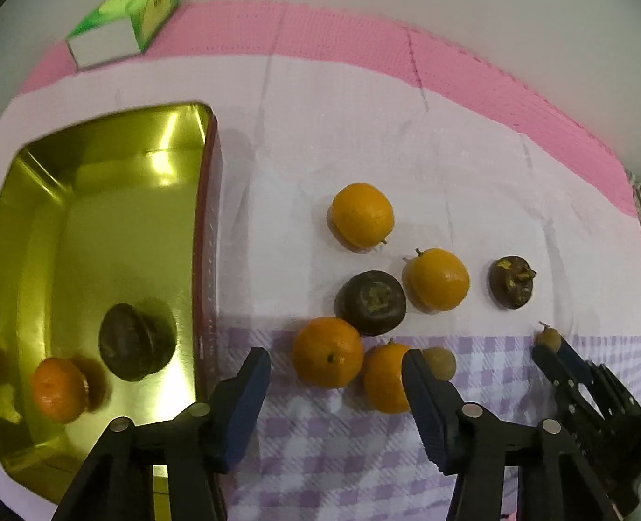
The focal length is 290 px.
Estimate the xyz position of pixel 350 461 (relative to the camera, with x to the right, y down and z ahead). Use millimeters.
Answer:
(17, 124, 146)

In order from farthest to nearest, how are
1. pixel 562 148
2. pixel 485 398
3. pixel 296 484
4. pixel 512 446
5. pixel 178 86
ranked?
pixel 562 148 → pixel 178 86 → pixel 485 398 → pixel 296 484 → pixel 512 446

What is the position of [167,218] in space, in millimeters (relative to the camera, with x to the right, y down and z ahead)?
(-99, -29, 166)

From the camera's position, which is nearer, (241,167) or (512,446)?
(512,446)

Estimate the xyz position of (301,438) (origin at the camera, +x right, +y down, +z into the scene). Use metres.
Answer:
(-0.013, 0.105, 0.146)

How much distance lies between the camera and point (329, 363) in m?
0.134

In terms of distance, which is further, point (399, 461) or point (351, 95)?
point (351, 95)

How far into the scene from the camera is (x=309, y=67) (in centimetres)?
22.7

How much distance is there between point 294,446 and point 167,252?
0.141 m

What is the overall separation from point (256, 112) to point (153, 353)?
18.4 centimetres

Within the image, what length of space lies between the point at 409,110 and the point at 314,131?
0.328 feet

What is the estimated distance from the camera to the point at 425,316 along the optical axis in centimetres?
18.1

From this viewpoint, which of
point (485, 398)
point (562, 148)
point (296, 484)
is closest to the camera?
point (296, 484)

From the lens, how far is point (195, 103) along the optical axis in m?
0.138

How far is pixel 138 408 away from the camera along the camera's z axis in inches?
5.18

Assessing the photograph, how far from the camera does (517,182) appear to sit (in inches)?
9.45

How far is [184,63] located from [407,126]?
8.81 inches

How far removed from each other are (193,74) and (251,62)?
55 millimetres

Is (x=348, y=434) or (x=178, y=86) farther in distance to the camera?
(x=178, y=86)

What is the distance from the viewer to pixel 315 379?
5.37 inches

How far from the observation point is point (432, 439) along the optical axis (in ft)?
0.232

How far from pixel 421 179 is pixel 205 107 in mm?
164

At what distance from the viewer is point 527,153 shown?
0.261m
